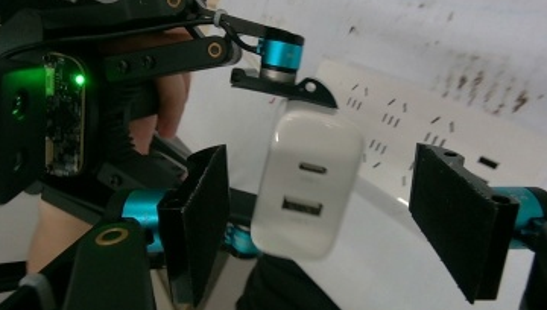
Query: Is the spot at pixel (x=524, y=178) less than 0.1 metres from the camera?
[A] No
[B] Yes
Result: A
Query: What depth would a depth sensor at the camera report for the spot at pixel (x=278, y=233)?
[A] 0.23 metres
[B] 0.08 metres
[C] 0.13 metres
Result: C
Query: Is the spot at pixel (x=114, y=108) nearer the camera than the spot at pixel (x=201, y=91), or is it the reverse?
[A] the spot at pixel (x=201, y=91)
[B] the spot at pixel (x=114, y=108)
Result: B
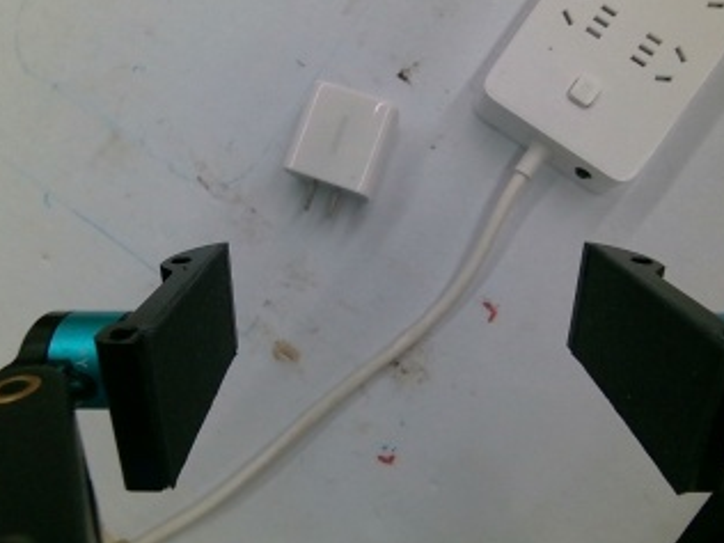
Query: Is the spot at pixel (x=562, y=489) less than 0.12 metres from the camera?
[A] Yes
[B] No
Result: B
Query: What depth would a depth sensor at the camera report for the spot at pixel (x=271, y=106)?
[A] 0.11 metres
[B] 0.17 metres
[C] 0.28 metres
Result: C
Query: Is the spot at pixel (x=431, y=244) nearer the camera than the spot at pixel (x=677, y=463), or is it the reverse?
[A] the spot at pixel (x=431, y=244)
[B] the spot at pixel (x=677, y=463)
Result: B
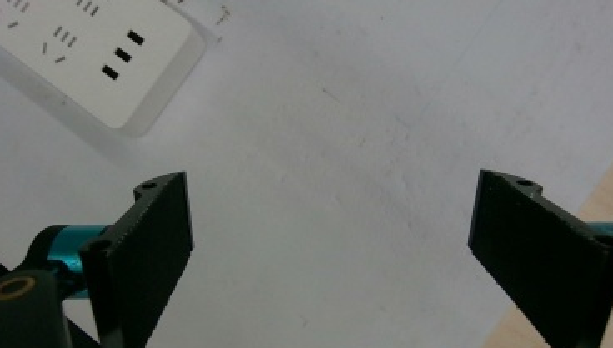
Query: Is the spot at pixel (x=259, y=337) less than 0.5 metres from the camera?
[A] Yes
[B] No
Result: A
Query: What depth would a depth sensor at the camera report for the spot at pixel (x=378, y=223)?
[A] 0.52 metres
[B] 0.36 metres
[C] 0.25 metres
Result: C
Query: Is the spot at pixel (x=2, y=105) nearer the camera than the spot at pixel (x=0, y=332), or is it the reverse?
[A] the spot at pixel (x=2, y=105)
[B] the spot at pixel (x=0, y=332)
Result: B
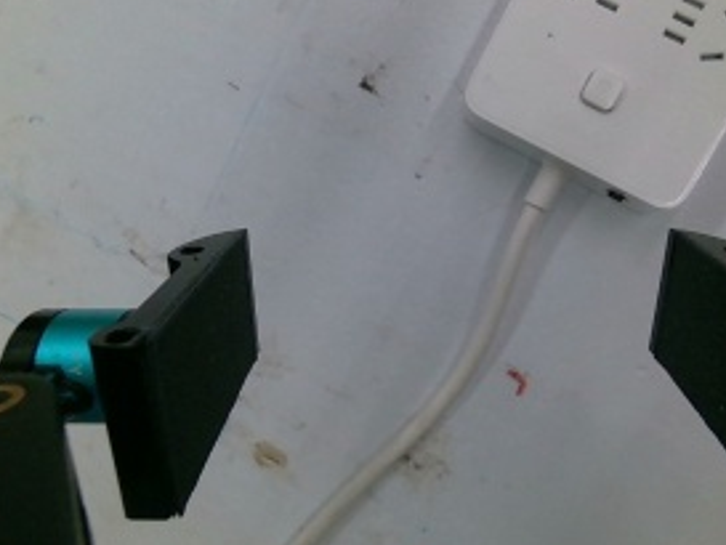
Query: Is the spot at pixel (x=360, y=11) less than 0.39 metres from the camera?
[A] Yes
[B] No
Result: A
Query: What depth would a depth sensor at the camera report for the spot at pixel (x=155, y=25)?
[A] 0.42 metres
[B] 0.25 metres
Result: B
